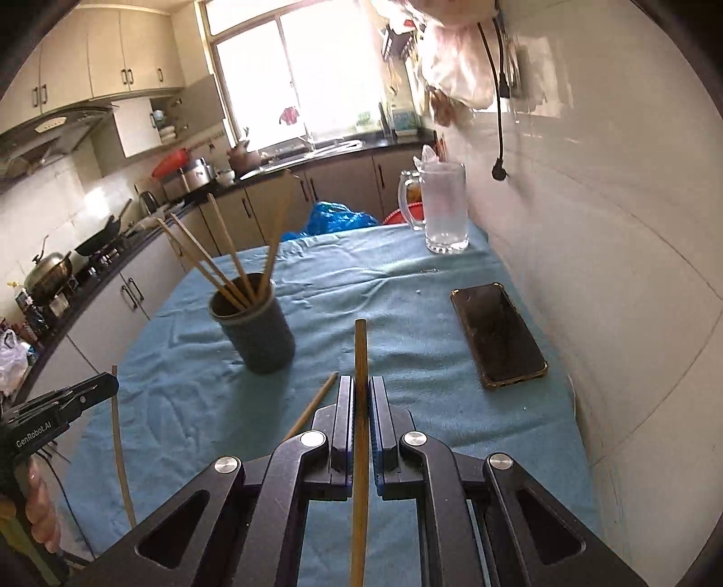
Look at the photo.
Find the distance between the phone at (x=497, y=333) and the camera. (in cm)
About 29.5 cm from the camera.

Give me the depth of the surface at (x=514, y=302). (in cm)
Looks like 32.8 cm.

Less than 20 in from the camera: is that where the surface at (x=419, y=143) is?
No

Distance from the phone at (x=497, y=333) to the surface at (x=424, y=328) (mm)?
Roughly 92 mm.

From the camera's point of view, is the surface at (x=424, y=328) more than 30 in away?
No

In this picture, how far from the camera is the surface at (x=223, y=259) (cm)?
It's 64.7 cm away.

